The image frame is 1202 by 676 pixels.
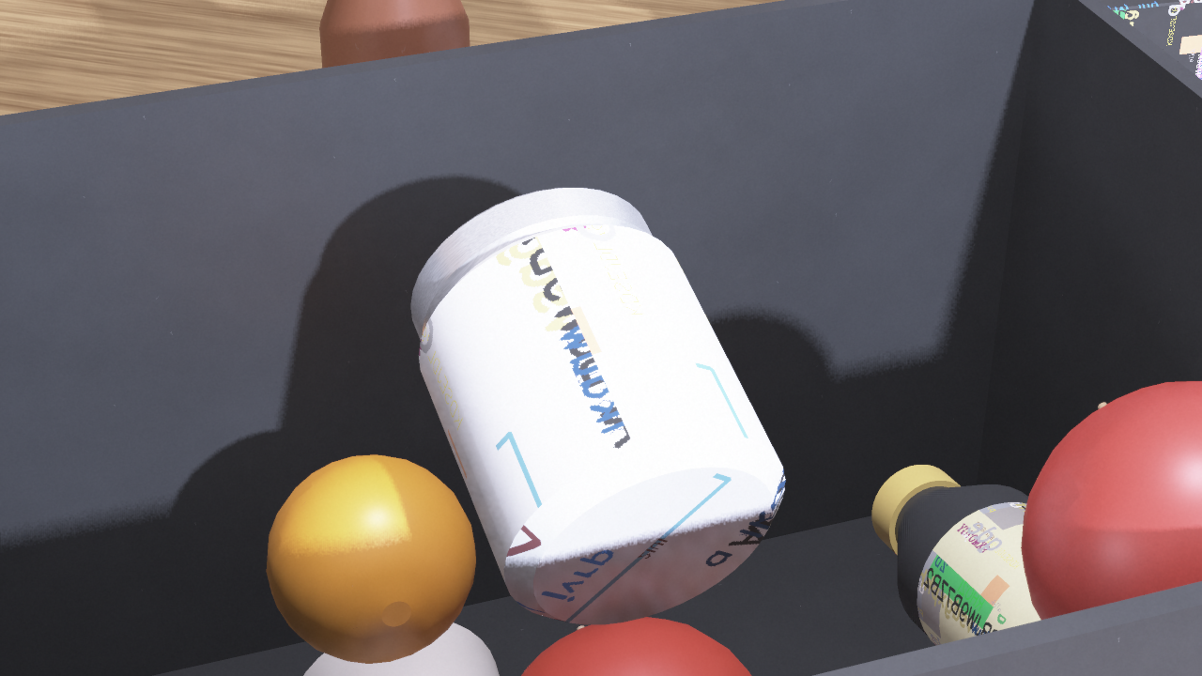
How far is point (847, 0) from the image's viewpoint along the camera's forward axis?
69.1 centimetres

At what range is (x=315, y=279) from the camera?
0.679 metres

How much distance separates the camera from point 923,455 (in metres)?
0.811

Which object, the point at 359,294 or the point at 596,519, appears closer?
the point at 596,519

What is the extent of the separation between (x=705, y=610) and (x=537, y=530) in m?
0.234

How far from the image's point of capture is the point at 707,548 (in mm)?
581

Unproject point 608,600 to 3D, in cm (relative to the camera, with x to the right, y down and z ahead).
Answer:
(0.2, 7.1, 58.3)

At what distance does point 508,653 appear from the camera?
0.752 metres

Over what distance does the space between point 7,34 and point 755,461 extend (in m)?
0.736

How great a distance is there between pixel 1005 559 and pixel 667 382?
0.124 metres

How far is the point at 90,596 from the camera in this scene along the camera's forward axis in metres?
0.716

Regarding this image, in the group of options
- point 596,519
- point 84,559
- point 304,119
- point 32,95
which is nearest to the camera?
point 596,519

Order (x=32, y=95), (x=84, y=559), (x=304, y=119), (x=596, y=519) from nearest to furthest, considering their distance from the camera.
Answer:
(x=596, y=519) → (x=304, y=119) → (x=84, y=559) → (x=32, y=95)

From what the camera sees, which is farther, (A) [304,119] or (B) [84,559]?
(B) [84,559]

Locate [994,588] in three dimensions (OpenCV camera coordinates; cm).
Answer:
(11.1, 7.1, 60.7)

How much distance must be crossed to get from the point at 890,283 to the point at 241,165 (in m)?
0.240

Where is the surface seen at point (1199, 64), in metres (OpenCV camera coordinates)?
(0.231, -0.106, 0.831)

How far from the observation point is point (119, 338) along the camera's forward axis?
26.26 inches

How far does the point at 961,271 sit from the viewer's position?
0.768 meters

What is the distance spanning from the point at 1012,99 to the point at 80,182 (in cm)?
31.3

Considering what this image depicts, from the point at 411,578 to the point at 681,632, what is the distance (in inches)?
3.17

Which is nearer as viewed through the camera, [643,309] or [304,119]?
[643,309]

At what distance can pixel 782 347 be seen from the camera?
0.759 metres
